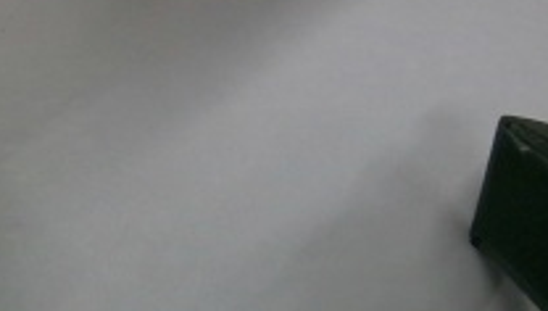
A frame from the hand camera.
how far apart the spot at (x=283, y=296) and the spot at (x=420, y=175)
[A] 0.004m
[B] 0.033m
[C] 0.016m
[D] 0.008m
B
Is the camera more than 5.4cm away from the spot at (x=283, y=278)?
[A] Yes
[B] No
A
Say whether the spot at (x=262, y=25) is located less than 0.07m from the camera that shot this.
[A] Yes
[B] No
B
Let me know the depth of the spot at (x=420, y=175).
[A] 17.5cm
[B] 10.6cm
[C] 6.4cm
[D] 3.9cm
B
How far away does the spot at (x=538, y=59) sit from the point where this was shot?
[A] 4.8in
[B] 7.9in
A
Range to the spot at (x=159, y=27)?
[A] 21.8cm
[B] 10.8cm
B
